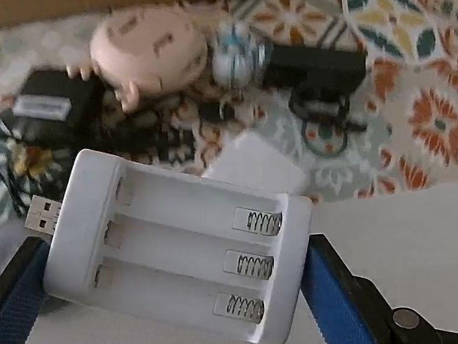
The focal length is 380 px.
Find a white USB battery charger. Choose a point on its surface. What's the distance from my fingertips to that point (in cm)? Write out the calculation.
Where the fingertips would meet: pixel (178, 246), depth ~ 12.9 cm
White USB battery charger: pixel (146, 241), depth ~ 10.7 cm
Ahead = object depth - fingertip depth = 10.7 - 12.9 = -2.2 cm
Right of the fingertips ~ -0.9 cm
Down from the fingertips ~ -0.8 cm
Total distance = sqrt(ahead**2 + right**2 + down**2) = sqrt((-2.2)**2 + (-0.9)**2 + (-0.8)**2) = 2.5 cm
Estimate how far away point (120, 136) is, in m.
0.210
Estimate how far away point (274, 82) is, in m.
0.232
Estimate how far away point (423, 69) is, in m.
0.240
